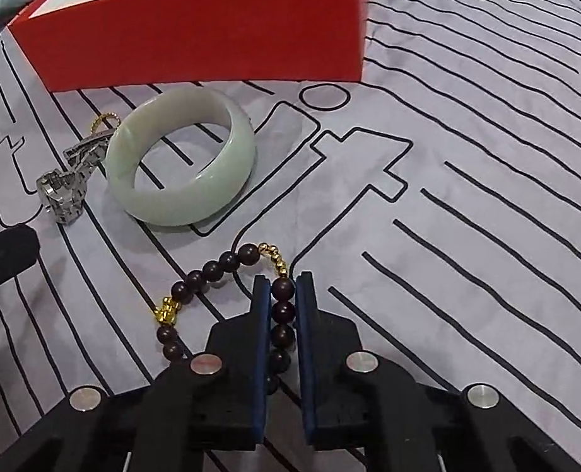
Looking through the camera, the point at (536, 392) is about 4.3 inches away.
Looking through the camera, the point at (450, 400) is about 2.8 inches away.
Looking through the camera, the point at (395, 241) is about 5.8 inches away.
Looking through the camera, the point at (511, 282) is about 5.1 inches away.
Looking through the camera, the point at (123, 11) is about 6.6 inches away.
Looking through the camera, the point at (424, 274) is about 5.5 inches away.
